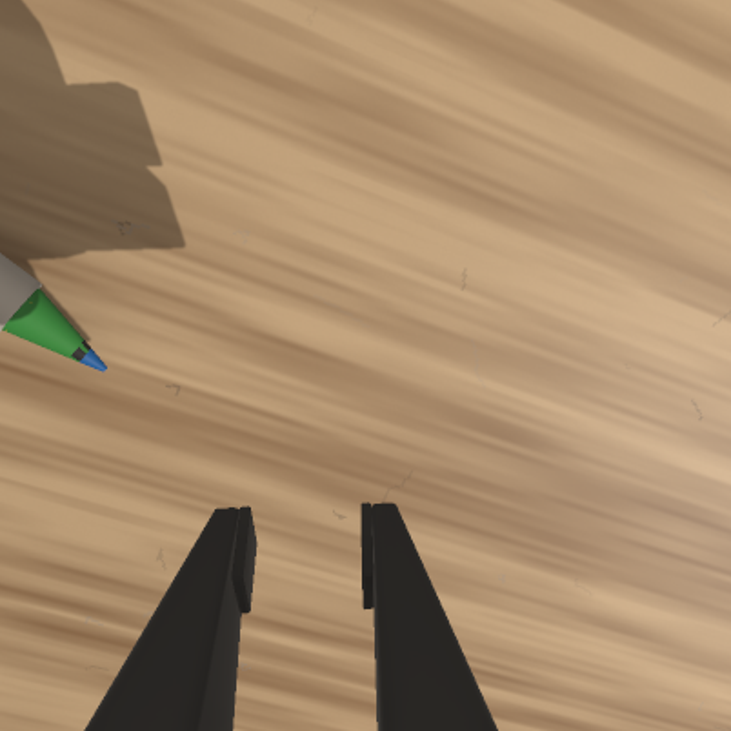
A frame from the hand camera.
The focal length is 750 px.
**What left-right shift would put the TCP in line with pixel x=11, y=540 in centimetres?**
8.6 cm left

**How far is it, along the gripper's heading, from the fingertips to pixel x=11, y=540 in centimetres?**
approximately 3.8 cm

